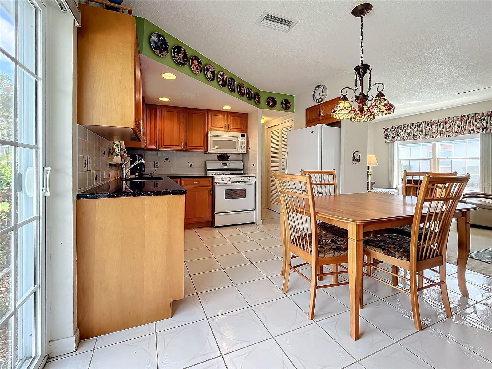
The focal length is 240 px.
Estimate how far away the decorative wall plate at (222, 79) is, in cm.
327.5
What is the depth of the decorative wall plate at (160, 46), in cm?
230.5
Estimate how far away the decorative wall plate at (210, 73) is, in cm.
302.7
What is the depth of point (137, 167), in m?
3.863
